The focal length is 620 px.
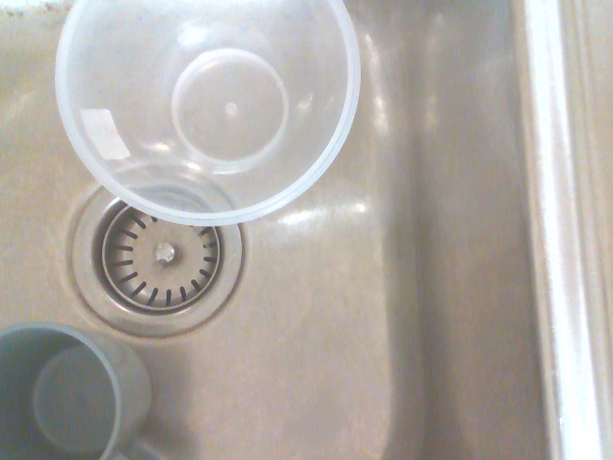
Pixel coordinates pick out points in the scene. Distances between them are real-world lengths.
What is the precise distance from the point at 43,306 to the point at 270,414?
0.136 meters

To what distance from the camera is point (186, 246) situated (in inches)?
13.50

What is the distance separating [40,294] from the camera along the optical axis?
13.34 inches

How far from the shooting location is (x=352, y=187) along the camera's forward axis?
0.343 metres

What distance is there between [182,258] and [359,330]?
10.5 cm

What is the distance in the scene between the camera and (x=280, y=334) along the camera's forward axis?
0.337 metres

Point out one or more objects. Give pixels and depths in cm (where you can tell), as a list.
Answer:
- sink (393, 323)
- grey-blue mug (62, 405)
- clear plastic bowl (207, 98)
- round drain strainer (161, 257): 34.2 cm

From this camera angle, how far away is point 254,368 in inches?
13.20

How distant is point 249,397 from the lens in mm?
334

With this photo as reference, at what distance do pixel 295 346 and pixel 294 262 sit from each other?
0.046 metres

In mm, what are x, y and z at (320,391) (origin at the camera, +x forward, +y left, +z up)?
(334, -7, -87)

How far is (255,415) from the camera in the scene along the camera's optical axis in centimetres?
33.3

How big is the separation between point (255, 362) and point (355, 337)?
55 mm

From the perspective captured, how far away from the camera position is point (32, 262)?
1.117 ft

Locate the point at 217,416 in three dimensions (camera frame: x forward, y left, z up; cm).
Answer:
(33.3, 4.8, -10.0)
